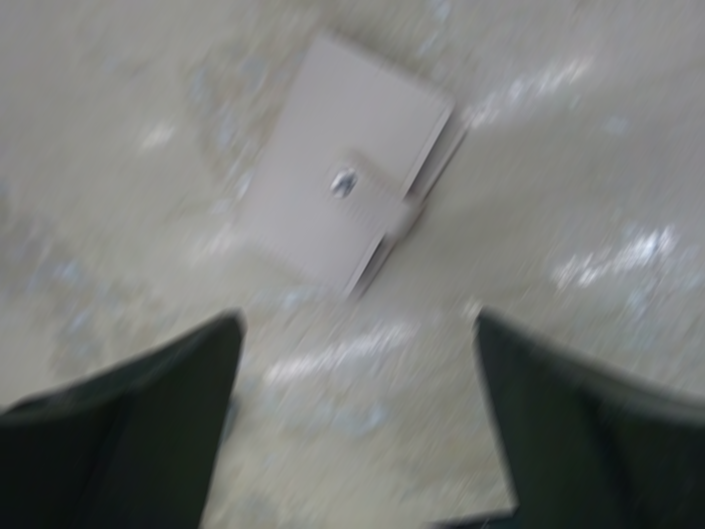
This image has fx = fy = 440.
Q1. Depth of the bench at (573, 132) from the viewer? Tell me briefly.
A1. Approximately 0.184 m.

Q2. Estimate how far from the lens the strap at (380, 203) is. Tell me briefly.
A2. 0.195 m, roughly.

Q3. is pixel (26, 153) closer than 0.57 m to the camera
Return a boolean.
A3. True

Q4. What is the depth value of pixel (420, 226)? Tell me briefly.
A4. Around 0.213 m.

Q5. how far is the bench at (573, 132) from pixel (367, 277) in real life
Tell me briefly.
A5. Around 0.116 m.

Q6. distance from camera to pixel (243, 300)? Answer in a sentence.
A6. I'd estimate 0.254 m.

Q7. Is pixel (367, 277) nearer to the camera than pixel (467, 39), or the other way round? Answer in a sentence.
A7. Pixel (467, 39) is closest.

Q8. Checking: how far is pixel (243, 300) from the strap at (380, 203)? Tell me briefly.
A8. ~0.108 m

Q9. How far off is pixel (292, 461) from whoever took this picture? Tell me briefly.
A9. Estimated at 0.276 m.

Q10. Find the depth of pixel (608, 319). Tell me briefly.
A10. Roughly 0.200 m from the viewpoint.

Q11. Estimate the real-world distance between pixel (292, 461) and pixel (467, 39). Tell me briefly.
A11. Approximately 0.256 m.

